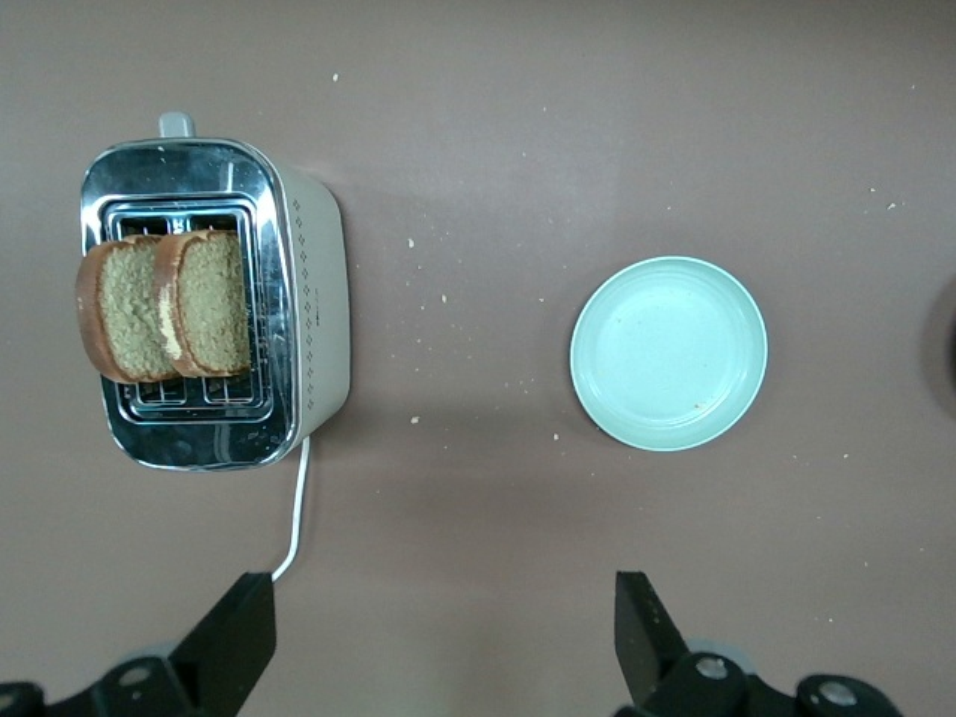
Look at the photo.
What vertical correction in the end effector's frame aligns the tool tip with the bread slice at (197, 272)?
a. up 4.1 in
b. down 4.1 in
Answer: a. up 4.1 in
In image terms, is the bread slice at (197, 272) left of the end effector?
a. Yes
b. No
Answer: a. Yes
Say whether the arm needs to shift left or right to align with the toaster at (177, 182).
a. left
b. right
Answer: a. left
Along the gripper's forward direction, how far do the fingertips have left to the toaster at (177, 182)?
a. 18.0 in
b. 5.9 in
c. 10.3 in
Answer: c. 10.3 in
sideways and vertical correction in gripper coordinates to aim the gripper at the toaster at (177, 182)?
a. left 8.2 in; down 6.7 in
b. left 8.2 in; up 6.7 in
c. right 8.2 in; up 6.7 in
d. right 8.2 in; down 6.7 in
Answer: b. left 8.2 in; up 6.7 in
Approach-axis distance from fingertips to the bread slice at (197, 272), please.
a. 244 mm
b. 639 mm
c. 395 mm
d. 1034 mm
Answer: a. 244 mm
